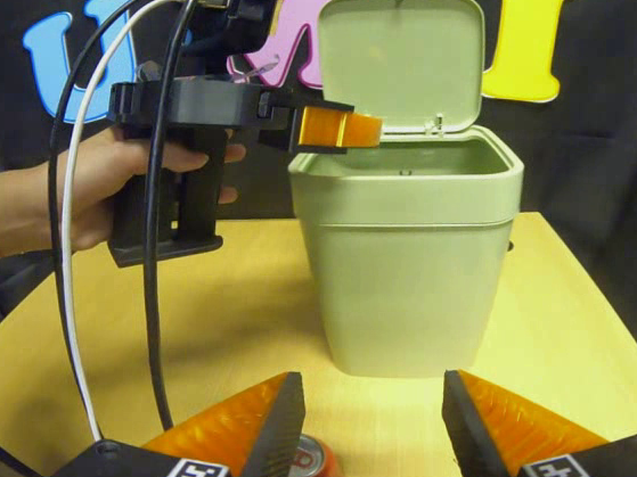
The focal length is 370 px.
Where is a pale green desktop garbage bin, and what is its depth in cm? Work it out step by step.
Pixel: (407, 207)
Edge pixels: (291, 184), (521, 184)
Size in pixels = 521 - 291 = 230 px
Actual size ≈ 19.0 cm
Distance = focal length * actual size / size in pixels = 370 * 19.0 / 230 = 30.6 cm
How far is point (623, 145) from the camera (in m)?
0.62
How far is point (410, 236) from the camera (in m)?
0.30
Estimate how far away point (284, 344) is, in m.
0.47
